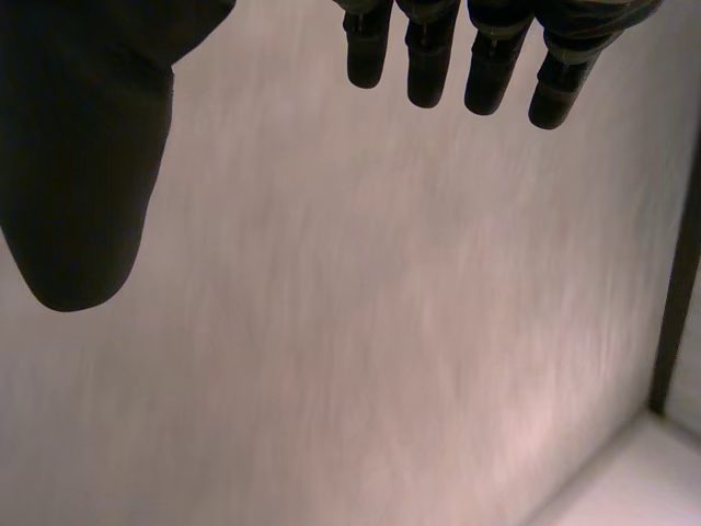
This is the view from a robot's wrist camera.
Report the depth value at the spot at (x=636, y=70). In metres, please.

Looks like 0.977 metres.

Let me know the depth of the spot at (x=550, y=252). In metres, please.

About 1.075 metres.

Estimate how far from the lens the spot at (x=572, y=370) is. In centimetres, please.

I'd estimate 138.6 centimetres.

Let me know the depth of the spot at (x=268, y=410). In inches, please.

Depth: 31.4 inches.

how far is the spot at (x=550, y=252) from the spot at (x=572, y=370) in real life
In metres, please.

~0.536 metres

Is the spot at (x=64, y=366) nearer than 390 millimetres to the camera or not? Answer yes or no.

no

